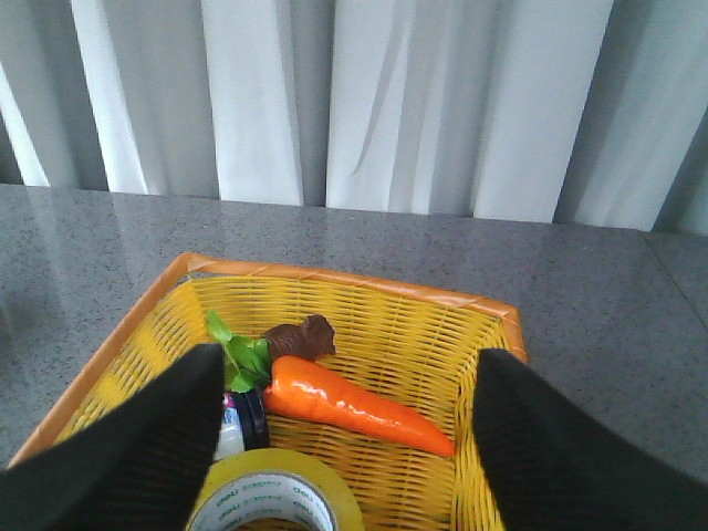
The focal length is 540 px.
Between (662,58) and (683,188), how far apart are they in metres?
0.19

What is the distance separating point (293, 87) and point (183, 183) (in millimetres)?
200

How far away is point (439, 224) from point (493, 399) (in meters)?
0.56

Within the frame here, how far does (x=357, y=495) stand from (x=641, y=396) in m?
0.26

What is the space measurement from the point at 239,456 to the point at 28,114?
49.6cm

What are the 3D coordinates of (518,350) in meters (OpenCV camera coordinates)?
(0.125, 0.072, 0.407)

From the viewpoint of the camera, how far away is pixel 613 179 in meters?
0.64

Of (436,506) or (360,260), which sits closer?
(436,506)

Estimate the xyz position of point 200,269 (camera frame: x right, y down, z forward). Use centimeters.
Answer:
(-12.5, 1.4, 45.6)

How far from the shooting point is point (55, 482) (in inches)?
2.55

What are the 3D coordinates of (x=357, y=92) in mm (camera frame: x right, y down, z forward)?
(8, -171, 582)

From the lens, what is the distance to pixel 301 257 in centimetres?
58.5

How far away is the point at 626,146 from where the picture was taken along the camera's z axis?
2.016 ft

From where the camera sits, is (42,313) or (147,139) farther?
(147,139)

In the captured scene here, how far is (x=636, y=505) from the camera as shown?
0.06 m

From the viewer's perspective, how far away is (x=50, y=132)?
0.64 m

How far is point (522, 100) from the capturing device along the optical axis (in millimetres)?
581

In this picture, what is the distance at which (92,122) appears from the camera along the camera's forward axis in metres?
0.63

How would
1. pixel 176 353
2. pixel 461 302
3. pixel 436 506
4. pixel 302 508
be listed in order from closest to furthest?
pixel 302 508 → pixel 436 506 → pixel 176 353 → pixel 461 302

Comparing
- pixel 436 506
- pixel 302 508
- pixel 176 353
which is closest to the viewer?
pixel 302 508

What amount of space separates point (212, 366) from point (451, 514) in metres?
0.31

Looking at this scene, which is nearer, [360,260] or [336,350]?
[336,350]

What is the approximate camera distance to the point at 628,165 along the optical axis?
62.5 centimetres
